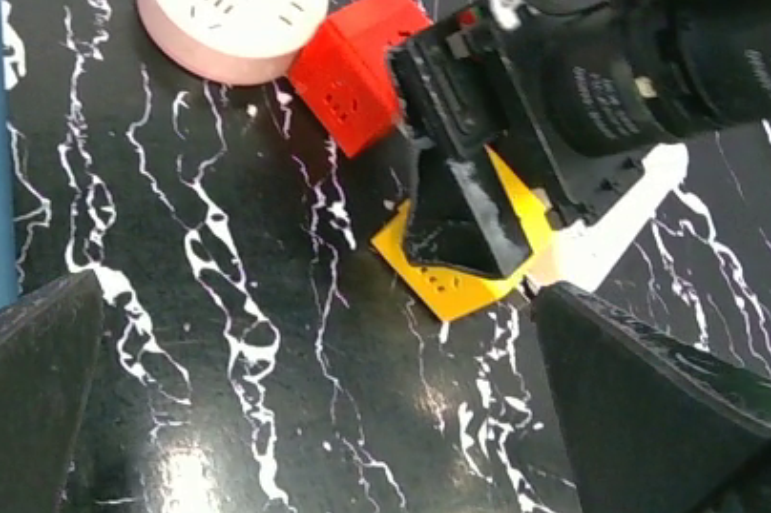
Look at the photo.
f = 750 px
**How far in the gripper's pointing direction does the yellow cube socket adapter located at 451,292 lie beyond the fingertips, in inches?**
Something like 4.7 inches.

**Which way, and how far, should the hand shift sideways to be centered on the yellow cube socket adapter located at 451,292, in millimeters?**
My estimate is 60 millimeters to the right.

